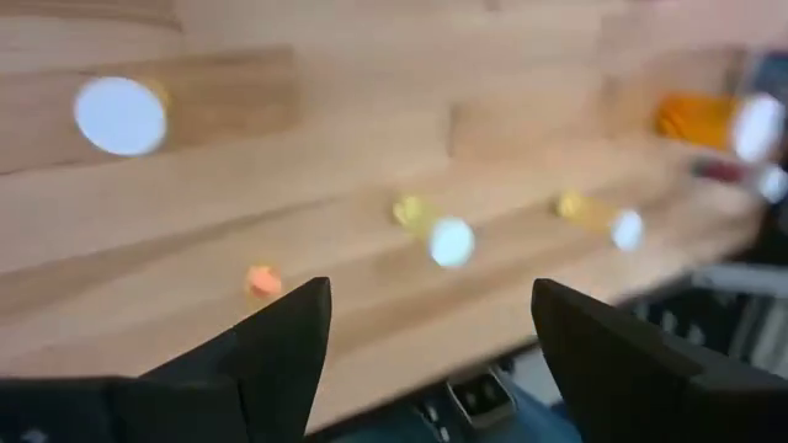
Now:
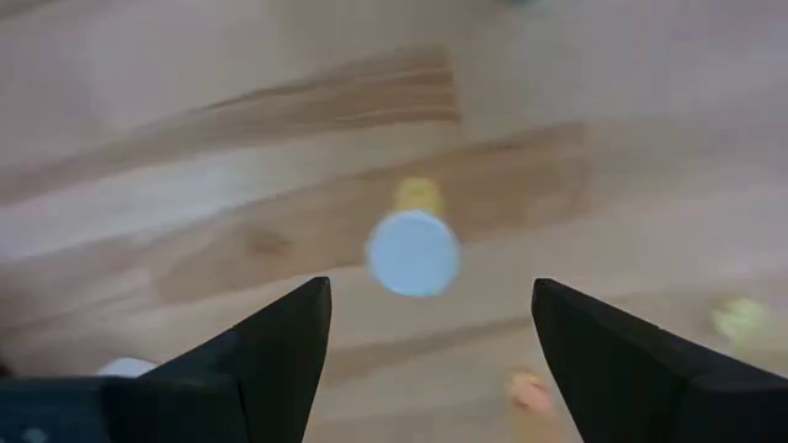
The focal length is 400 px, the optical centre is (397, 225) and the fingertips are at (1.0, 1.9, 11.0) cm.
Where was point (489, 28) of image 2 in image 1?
out of view
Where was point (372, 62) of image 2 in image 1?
out of view
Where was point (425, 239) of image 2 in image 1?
[135, 99]
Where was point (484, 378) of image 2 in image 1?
[224, 275]
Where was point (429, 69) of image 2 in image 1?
out of view
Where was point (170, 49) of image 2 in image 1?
out of view
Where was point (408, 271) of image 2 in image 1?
[117, 130]
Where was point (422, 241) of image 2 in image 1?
[132, 101]
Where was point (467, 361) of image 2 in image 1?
[206, 258]
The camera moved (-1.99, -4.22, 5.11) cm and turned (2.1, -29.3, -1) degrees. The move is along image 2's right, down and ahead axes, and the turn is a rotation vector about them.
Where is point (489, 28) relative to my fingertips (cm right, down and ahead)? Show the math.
In image 1: out of view, so can't triangulate
Depth ~ 14.8 cm
Right of the camera = (x - centre x) * depth / focal length = (489 - 397) * 14.8 / 400 = 3.4 cm
Down from the camera = (y - centre y) * depth / focal length = (28 - 225) * 14.8 / 400 = -7.3 cm
From the fingertips = (right, down, depth) - fingertips = (3.4, -7.3, 14.8) - (1.0, 1.9, 11.0) = (2.4, -9.2, 3.8) cm
Between the fingers? no
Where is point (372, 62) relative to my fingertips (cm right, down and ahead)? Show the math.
In image 1: out of view, so can't triangulate
Depth ~ 15.5 cm
Right of the camera = (x - centre x) * depth / focal length = (372 - 397) * 15.5 / 400 = -1.0 cm
Down from the camera = (y - centre y) * depth / focal length = (62 - 225) * 15.5 / 400 = -6.3 cm
From the fingertips = (right, down, depth) - fingertips = (-1.0, -6.3, 15.5) - (1.0, 1.9, 11.0) = (-2.0, -8.2, 4.5) cm
Between the fingers? no
